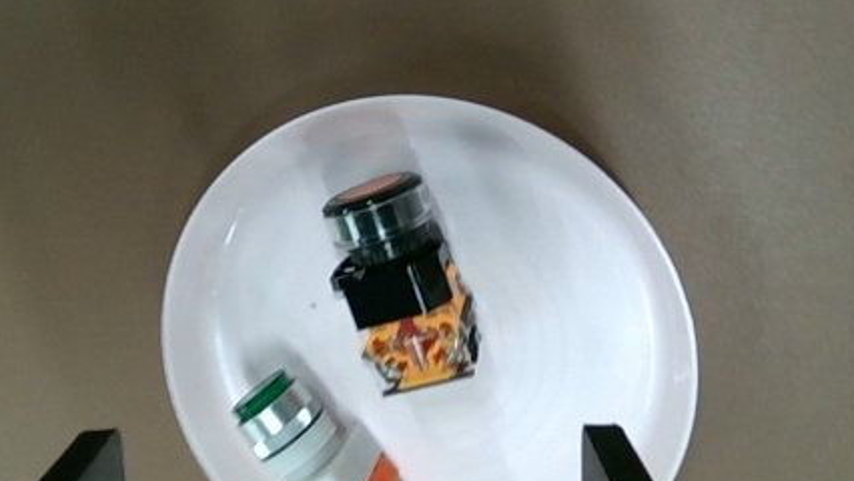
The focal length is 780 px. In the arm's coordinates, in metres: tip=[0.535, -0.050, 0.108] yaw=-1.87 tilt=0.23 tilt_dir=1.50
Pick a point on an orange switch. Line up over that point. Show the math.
Orange switch: pixel (399, 285)
Where the gripper would land: (427, 300)
Error right in the picture: about -0.009 m
Error up in the picture: about 0.005 m
Picture right, in the arm's axes = (cos(yaw), sin(yaw)) = (cos(-1.87), sin(-1.87)) = (-0.295, -0.956)
Picture up, in the arm's axes = (-sin(yaw), cos(yaw)) = (0.956, -0.295)
Move = error right * picture right + error up * picture up = -0.009 * (-0.295, -0.956) + 0.005 * (0.956, -0.295) = (0.007, 0.007) m
New position = tip + move = (0.535, -0.050) + (0.007, 0.007) = (0.542, -0.043) m
Distance to move = sqrt(0.007^2 + 0.007^2) = 0.010 m
Lined up already (within 0.02 m)? 0.010 < 0.02, so yes
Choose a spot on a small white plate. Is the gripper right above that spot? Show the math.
Small white plate: pixel (578, 335)
Where the gripper would land: (427, 300)
Error right in the picture: about 0.048 m
Error up in the picture: about -0.019 m
Picture right, in the arm's axes = (cos(yaw), sin(yaw)) = (cos(-1.87), sin(-1.87)) = (-0.295, -0.956)
Picture up, in the arm's axes = (-sin(yaw), cos(yaw)) = (0.956, -0.295)
Move = error right * picture right + error up * picture up = 0.048 * (-0.295, -0.956) + (-0.019) * (0.956, -0.295) = (-0.032, -0.040) m
New position = tip + move = (0.535, -0.050) + (-0.032, -0.040) = (0.503, -0.090) m
Distance to move = sqrt((-0.032)^2 + (-0.040)^2) = 0.051 m
Lined up (within 0.02 m)? 0.051 >= 0.02, so no
